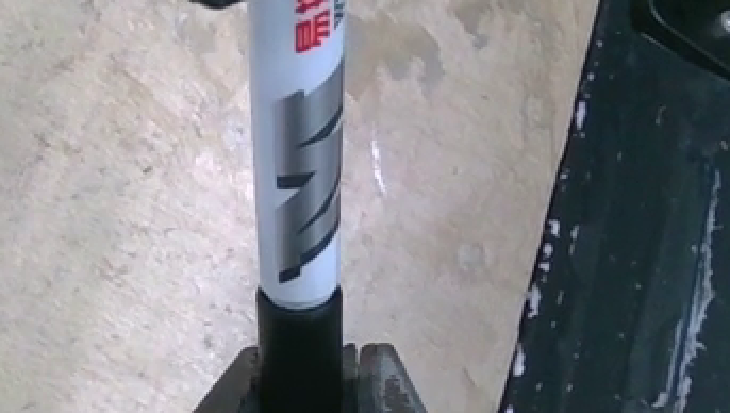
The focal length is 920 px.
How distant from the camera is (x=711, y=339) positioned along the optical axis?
312 mm

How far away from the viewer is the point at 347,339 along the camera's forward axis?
0.253m

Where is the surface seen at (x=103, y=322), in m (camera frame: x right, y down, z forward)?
(-0.064, 0.028, 0.223)

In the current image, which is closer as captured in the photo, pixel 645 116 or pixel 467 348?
pixel 467 348

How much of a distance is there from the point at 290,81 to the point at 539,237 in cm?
20.7

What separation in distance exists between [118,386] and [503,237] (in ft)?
0.416

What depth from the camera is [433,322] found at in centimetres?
26.8

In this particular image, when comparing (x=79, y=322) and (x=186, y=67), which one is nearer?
(x=79, y=322)

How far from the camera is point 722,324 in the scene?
0.316m

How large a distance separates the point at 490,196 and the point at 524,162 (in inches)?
0.77

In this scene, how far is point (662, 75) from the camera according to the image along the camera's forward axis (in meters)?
0.333

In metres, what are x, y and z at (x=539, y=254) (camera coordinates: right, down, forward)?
(0.056, 0.015, 0.292)

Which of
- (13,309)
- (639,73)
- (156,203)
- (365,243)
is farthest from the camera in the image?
(639,73)

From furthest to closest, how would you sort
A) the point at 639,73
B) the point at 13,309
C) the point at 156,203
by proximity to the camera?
the point at 639,73 → the point at 156,203 → the point at 13,309

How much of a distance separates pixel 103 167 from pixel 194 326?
0.046m

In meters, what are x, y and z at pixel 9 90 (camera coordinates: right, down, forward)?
(-0.087, -0.028, 0.224)

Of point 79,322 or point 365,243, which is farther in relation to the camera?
point 365,243

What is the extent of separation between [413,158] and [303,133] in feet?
0.572

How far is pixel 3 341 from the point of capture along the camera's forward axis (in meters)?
0.211

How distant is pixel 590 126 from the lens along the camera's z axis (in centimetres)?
31.3

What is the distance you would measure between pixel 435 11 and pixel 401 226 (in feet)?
0.240

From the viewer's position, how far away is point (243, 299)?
242 mm

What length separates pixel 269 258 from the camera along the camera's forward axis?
0.386 ft
